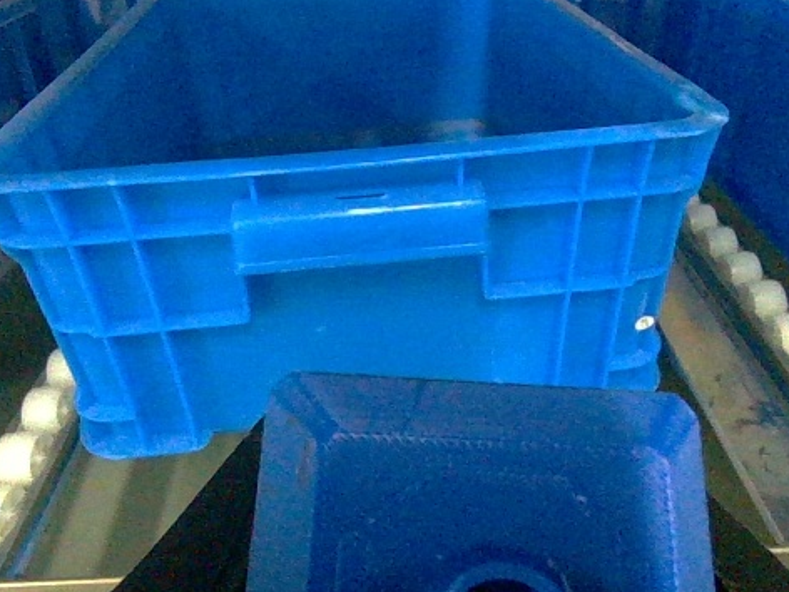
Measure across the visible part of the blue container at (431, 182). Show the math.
Physical size ~ 30.0 cm
Edges: (1, 241), (713, 144)
Apparent size = sqrt((713 - 1)**2 + (241 - 144)**2) = 719 px
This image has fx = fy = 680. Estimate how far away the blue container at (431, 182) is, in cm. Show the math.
Distance from the camera = focal length * physical size / apparent size = 680 * 30.0 / 719 = 28.4 cm
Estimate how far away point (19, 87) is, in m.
0.595
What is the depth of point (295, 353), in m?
0.325
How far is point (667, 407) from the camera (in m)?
0.067
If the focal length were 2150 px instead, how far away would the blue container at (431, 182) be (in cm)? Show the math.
Distance from the camera = focal length * physical size / apparent size = 2150 * 30.0 / 719 = 89.7 cm
